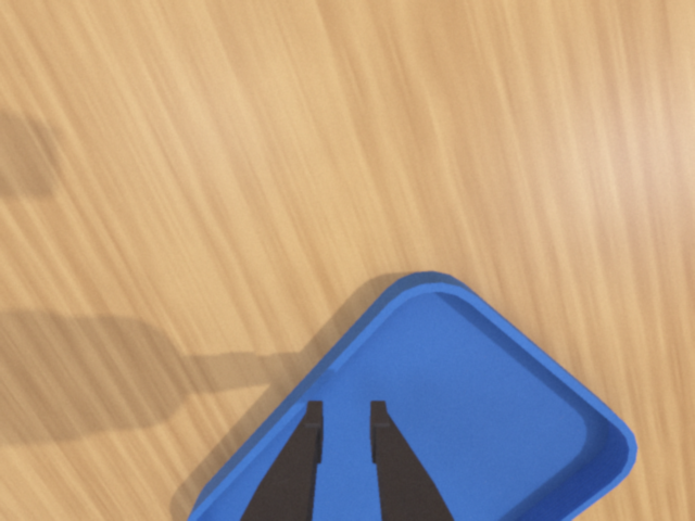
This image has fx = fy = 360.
side offset from the fingertips to point column 655, row 486: 7 inches right
end effector approach offset of point column 210, row 306: 2 inches
claw alignment to point column 484, row 228: 3 inches right, 3 inches up
alignment offset from the gripper axis to point column 210, row 306: 3 inches left, 1 inch up
left or right from the fingertips to the tray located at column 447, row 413: right
point column 655, row 486 up/down offset (gripper frame): 3 inches down
